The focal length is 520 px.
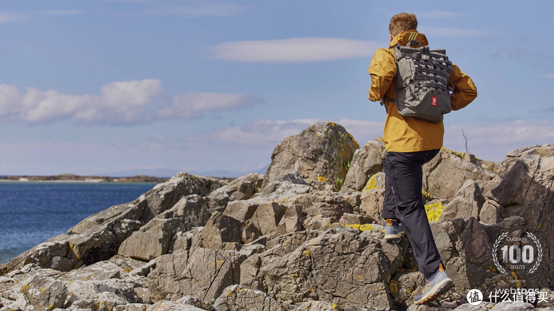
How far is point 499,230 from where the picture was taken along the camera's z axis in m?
8.26

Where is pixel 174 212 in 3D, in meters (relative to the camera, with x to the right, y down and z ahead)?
(-2.30, 1.28, 11.67)

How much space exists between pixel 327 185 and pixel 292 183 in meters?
2.10

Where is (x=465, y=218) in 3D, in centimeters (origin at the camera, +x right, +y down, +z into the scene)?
(320, 107, 886)

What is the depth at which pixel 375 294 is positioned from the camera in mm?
7348

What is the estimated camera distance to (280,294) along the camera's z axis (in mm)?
7668

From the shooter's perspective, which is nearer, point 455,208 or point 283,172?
point 455,208

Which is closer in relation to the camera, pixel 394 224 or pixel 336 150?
pixel 394 224

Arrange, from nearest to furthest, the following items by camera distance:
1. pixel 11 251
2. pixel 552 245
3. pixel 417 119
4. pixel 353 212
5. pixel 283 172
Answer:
1. pixel 417 119
2. pixel 552 245
3. pixel 353 212
4. pixel 283 172
5. pixel 11 251

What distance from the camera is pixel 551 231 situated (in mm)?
8492

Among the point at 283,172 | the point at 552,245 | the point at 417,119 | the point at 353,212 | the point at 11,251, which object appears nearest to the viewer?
the point at 417,119

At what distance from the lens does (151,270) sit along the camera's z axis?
9188 millimetres

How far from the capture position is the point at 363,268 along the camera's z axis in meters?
7.48

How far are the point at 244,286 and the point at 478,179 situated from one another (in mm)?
6495

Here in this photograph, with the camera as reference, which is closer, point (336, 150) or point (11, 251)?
point (336, 150)

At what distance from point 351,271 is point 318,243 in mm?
618

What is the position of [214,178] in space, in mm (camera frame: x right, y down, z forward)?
(-1955, 708, 16312)

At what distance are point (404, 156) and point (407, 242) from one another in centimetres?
158

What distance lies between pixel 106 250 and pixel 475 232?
301 inches

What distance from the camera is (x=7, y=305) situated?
8180 millimetres

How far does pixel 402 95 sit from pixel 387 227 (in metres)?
2.02

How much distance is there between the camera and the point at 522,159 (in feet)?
30.0

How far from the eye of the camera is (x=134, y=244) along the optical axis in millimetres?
11062
